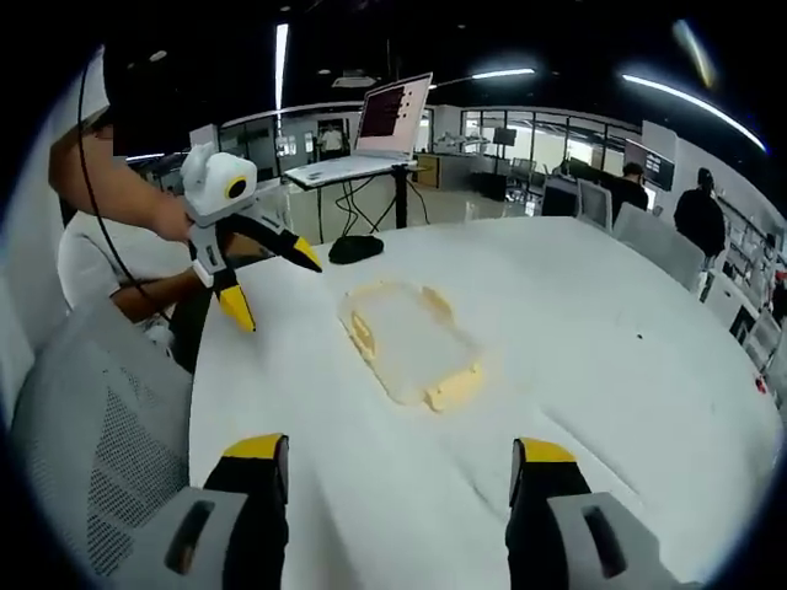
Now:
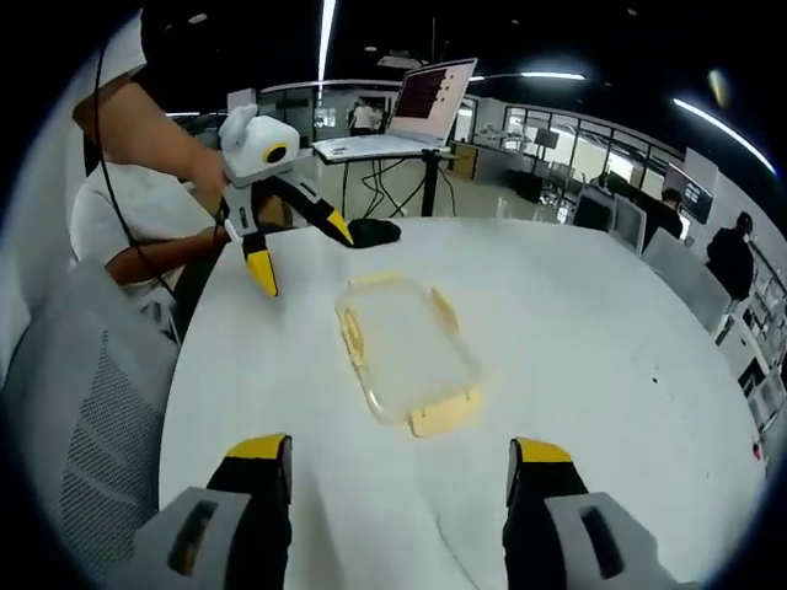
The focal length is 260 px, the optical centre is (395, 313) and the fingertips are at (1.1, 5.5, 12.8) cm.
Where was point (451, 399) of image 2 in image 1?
[459, 374]
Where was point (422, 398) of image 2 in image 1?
[433, 380]
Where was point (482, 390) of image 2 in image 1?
[485, 363]
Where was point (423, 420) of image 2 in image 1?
[439, 396]
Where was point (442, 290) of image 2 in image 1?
[434, 288]
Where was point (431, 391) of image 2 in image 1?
[439, 372]
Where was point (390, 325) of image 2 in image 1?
[392, 323]
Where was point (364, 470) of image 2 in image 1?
[394, 449]
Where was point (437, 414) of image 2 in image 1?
[449, 389]
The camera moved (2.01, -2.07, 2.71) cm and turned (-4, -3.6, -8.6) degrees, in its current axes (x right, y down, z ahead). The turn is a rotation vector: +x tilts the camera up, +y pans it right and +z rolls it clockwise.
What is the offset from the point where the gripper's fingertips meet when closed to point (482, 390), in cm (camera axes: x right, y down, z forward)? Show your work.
Match in image 1: (485, 363)
Lens distortion: small
Corrected for the turn = (485, 363) rotated by (4, 3.6, 8.6) degrees = (495, 360)
Parallax in y = 360 - 390 = -30 px
Pixels from centre = 360 - 313 = 47 px
Depth = (focal length * move down - pixels from centre * move ahead) / parallax = (260 * (-2.07) - 47 * 2.71) / (-30) = (-538.2 - 127.37) / (-30) = -665.57 / (-30) = 22.2 cm
Right of the camera ≈ 8.0 cm
Down from the camera ≈ 7.1 cm
Offset = (right, down, depth) - fingertips = (8.0, 7.1, 22.2) - (1.1, 5.5, 12.8) = (6.9, 1.6, 9.4) cm
Between the fingers? no
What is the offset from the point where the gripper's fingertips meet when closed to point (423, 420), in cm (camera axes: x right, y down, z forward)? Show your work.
Match in image 1: (439, 396)
Lens distortion: too large to triangulate
Depth by eye ≈ 18.8 cm
Right of the camera ≈ 2.2 cm
Down from the camera ≈ 8.3 cm
Offset = (right, down, depth) - fingertips = (2.2, 8.3, 18.8) - (1.1, 5.5, 12.8) = (1.1, 2.8, 6.0) cm
Between the fingers? no
